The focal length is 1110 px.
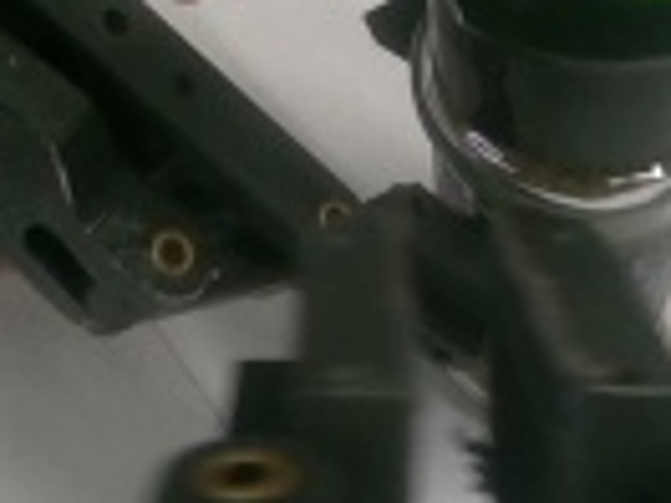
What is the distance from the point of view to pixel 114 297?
0.12m

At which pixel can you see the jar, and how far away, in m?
[592, 58], 0.105 m

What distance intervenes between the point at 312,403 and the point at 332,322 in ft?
0.03

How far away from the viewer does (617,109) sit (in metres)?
0.11

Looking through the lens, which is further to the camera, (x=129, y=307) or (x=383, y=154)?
(x=383, y=154)

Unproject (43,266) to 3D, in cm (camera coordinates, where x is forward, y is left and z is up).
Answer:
(12.1, 3.2, -0.2)

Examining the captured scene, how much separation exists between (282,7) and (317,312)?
0.17m

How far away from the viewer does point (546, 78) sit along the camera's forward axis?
0.363 ft

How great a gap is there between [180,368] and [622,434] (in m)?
0.14

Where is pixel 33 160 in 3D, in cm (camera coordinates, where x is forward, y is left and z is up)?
(10.8, 3.0, 0.9)

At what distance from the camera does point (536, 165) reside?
0.12 meters

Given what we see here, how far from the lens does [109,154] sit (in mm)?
113

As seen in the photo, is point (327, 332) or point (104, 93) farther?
point (104, 93)

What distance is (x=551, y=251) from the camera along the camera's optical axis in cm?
9.4

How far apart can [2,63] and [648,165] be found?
69 millimetres

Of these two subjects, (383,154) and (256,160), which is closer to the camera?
(256,160)

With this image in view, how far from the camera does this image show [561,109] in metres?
0.11

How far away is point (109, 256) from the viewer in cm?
11.3
